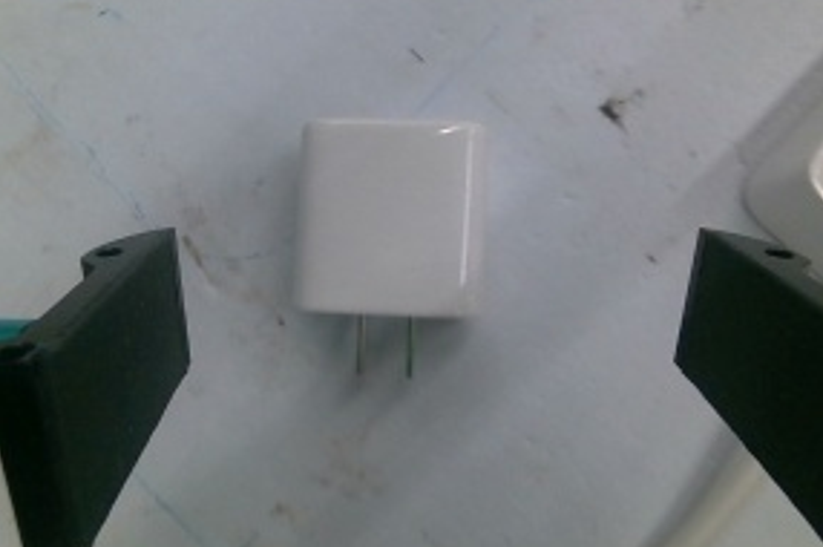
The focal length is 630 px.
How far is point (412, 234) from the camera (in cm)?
15.2
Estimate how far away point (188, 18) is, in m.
0.189
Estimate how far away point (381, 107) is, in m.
0.182
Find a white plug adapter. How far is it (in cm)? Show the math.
Location: (392, 217)
Edges: (297, 244), (482, 250)
Apparent size = sqrt((482 - 297)^2 + (250 - 244)^2) = 185 px
Real size: about 4.5 cm
Depth = focal length * real size / apparent size = 630 * 4.5 / 185 = 15.3 cm
